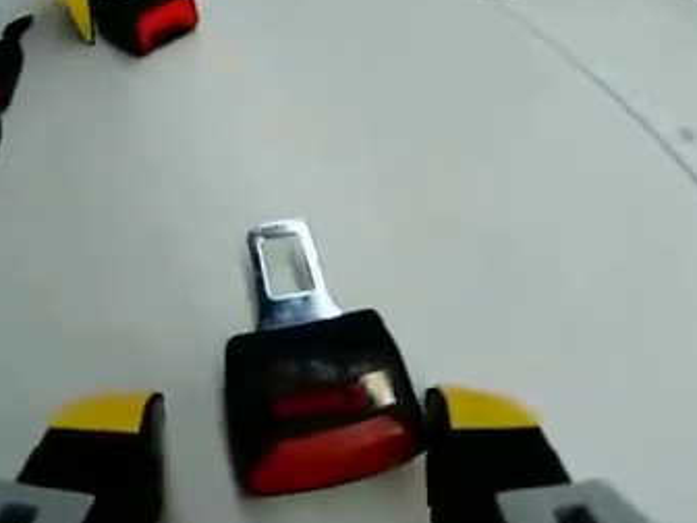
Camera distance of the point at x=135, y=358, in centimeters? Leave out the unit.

13.0

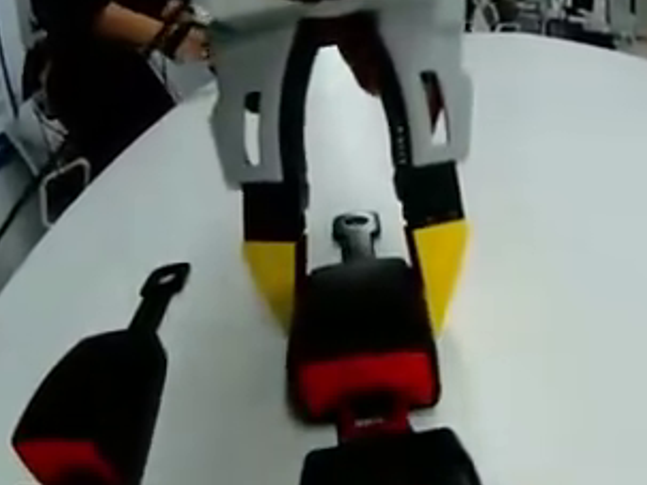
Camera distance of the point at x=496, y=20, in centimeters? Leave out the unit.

512.7

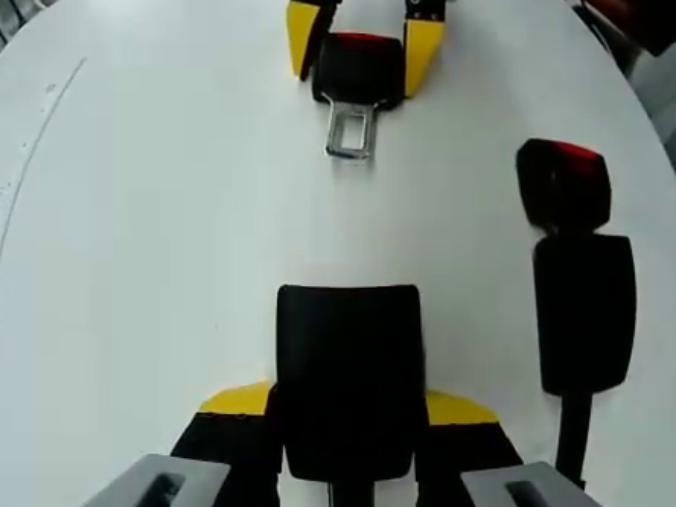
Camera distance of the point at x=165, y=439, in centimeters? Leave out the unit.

11.8

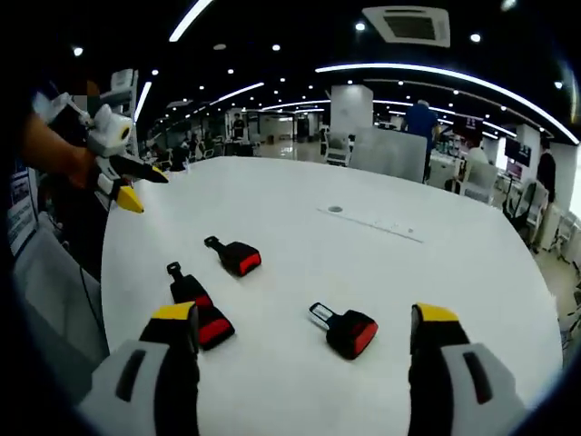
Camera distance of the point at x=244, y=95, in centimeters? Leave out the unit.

532.3

